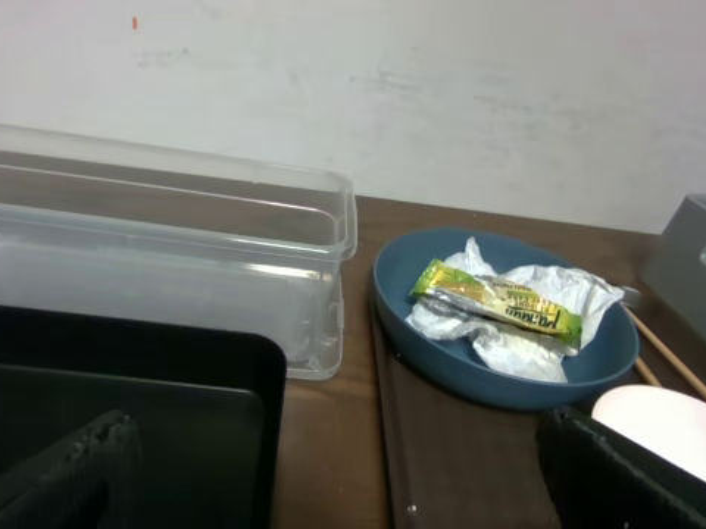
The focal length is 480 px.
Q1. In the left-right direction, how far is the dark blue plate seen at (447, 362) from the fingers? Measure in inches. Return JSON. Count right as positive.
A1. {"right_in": 2.9}

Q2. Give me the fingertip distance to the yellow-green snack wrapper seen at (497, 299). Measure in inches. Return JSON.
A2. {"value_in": 13.1}

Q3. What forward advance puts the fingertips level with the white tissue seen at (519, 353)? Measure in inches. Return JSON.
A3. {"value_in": 8.8}

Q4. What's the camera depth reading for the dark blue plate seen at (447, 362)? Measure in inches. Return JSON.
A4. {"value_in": 12.3}

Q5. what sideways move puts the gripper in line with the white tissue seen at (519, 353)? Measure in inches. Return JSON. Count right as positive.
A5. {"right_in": 5.5}

